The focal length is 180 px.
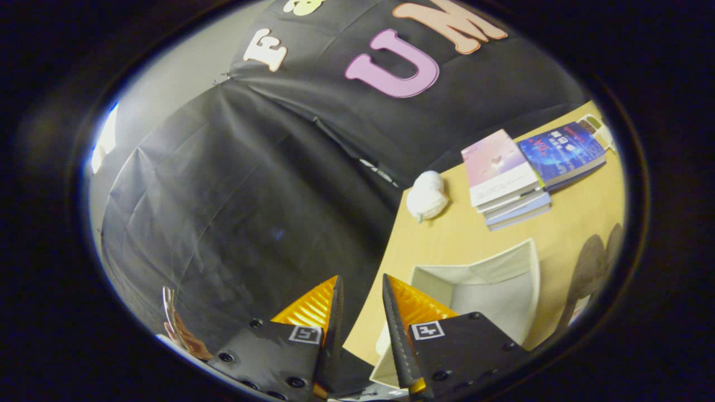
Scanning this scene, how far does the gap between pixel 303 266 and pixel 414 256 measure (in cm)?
37.7

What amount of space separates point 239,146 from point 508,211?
2.999 ft

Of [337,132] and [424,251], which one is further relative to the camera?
[337,132]

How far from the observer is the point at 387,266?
1.947ft

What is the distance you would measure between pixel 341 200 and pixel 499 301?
0.662 metres

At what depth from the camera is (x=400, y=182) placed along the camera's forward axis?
0.934 meters

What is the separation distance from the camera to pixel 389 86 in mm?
555

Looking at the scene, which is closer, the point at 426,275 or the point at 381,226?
the point at 426,275

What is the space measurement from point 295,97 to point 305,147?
0.321m

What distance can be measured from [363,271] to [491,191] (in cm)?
56.6

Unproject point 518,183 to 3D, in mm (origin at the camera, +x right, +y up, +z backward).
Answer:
(309, 57, -260)

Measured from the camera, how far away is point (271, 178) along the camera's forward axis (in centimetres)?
62.3

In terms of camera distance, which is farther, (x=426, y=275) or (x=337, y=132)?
(x=337, y=132)

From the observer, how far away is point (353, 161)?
82.6 cm

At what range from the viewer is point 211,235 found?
47.1cm

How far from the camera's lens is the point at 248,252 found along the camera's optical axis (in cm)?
52.1

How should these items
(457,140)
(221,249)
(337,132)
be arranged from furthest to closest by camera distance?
1. (337,132)
2. (457,140)
3. (221,249)

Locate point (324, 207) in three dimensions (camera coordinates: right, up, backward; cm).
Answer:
(-13.9, 0.2, -68.1)

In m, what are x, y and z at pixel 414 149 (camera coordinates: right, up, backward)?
(0.239, 0.300, -0.757)

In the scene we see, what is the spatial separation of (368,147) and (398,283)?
0.809 meters

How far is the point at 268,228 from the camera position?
0.576 metres

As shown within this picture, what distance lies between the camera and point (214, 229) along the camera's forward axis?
0.481 m

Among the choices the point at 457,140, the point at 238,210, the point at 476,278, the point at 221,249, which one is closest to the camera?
the point at 476,278
